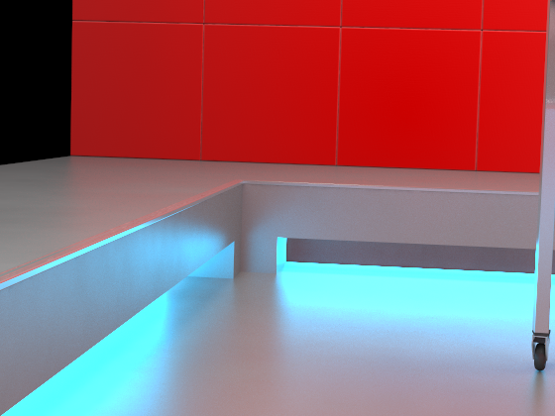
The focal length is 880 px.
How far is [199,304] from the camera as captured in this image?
2.03 meters

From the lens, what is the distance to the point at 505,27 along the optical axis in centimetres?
303

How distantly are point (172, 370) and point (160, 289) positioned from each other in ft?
0.57

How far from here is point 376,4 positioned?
3.09 m

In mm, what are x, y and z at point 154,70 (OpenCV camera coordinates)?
(-452, -504, 3229)

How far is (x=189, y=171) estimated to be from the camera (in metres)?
2.70

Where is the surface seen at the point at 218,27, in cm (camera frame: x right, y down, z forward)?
(-21, -66, 318)

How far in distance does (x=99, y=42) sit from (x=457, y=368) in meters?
2.14

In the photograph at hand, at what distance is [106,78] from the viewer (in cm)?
326

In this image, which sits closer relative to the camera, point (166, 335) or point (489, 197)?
point (166, 335)

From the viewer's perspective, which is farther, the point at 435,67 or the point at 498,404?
the point at 435,67

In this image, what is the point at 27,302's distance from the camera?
1064mm

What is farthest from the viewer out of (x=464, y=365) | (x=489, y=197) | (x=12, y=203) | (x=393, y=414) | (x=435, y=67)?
(x=435, y=67)

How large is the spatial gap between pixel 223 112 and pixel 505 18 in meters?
1.06

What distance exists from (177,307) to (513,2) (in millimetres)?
1741

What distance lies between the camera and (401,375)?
1.52 meters

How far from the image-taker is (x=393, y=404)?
1.37 m

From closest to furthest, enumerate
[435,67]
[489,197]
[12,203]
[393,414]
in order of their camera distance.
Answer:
[393,414] → [12,203] → [489,197] → [435,67]

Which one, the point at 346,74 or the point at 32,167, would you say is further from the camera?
the point at 346,74

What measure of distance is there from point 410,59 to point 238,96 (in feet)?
2.09

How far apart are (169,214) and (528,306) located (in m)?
0.92

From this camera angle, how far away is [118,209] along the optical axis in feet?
5.58

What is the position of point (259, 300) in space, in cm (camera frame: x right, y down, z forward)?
(-4, 22, 208)
